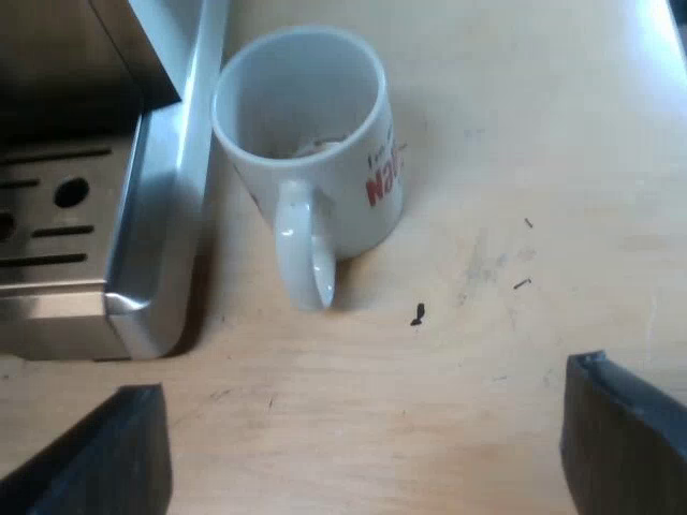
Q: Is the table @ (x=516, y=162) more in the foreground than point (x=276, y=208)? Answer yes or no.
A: no
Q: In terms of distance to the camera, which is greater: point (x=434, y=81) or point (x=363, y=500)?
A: point (x=434, y=81)
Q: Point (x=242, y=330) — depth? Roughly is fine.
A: 35 cm
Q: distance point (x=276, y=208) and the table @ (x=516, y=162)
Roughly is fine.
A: 16 cm
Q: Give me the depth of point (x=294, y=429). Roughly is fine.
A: 32 cm
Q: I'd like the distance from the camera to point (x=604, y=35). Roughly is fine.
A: 41 cm
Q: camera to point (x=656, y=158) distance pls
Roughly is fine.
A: 36 cm
